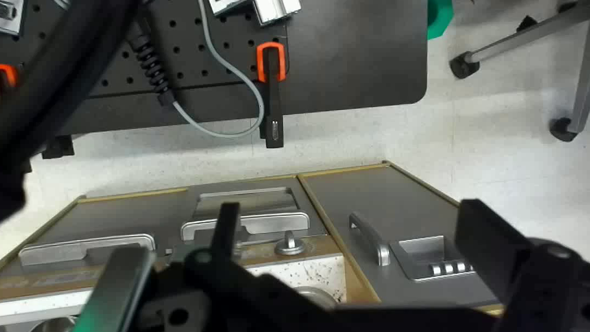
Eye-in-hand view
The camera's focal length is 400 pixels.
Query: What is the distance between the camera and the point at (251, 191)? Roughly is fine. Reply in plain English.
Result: The point at (251, 191) sits 1004 millimetres from the camera.
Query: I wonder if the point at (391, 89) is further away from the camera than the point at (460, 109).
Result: No.
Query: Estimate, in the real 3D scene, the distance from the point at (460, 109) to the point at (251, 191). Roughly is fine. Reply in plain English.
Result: The segment joining the point at (460, 109) and the point at (251, 191) has a length of 672 millimetres.
